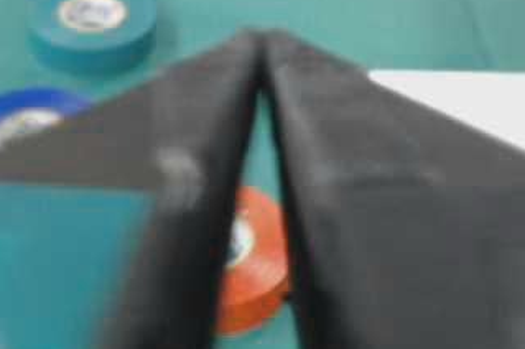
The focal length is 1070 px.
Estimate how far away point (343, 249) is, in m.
0.083
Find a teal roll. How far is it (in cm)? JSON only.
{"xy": [92, 27], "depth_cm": 60.0}
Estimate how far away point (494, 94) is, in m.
0.540
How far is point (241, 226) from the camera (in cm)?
47.4
